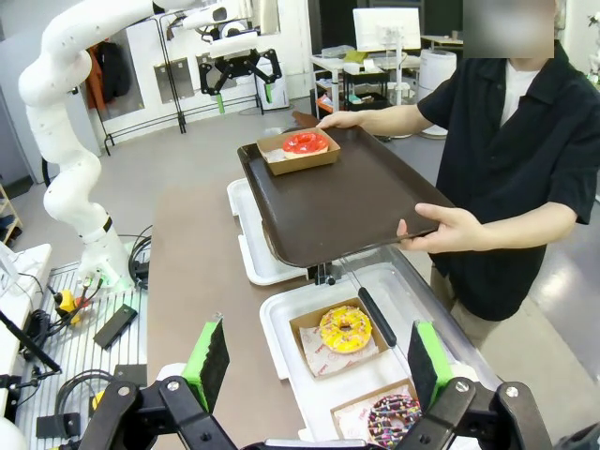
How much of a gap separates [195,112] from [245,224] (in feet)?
12.442

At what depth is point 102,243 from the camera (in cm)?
89.2

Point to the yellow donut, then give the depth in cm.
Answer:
(346,328), 59.1 cm

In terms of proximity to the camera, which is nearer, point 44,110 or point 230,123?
point 44,110

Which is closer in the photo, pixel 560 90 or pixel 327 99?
pixel 560 90

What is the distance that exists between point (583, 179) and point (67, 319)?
4.079 ft

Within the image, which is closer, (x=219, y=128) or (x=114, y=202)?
(x=114, y=202)

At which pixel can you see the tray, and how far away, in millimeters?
[347, 207], 560 millimeters

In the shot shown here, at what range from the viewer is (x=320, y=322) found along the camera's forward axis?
627 millimetres

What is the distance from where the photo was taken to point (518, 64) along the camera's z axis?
46.7cm

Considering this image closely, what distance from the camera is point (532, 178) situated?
0.491 metres

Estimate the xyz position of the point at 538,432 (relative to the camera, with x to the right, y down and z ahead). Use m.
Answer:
(0.064, 0.053, 0.064)

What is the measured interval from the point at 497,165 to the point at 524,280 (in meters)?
0.279

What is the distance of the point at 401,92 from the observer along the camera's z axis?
117.40 inches

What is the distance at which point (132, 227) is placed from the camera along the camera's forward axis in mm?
2460

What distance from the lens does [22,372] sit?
2.269 ft

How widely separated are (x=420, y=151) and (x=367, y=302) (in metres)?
2.809

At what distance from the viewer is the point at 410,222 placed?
50.8 cm

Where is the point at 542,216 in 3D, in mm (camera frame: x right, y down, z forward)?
(388, -26, 452)
